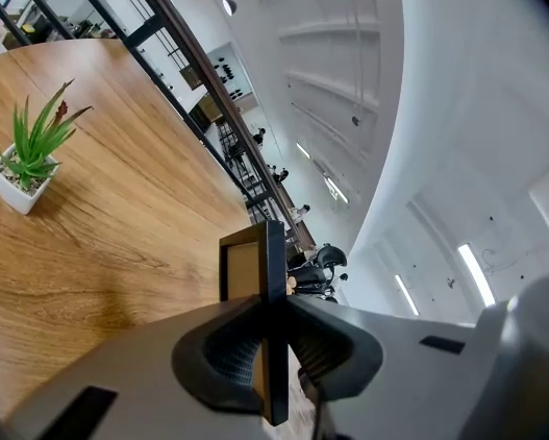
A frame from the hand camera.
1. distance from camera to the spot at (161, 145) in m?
0.34 m
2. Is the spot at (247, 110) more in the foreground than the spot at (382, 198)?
no
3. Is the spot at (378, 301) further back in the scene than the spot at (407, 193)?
yes
